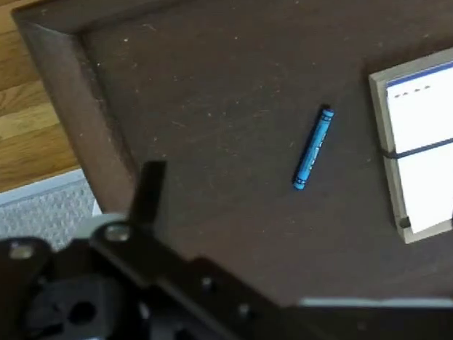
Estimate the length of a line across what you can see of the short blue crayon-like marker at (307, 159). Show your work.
Real size ≈ 7.8 cm
Opposite edges: (295, 189), (329, 106)
Size in the image = √((329 − 295)² + (189 − 106)²) = 90 px
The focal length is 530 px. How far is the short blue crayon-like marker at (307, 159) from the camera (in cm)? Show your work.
Distance = focal length × real size / size in the image = 530 × 7.8 / 90 = 45.9 cm
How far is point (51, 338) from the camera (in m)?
0.110
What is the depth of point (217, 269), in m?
0.096
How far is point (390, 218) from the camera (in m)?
0.483
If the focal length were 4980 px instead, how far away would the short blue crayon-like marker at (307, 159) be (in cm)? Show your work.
Distance = focal length × real size / size in the image = 4980 × 7.8 / 90 = 431.6 cm
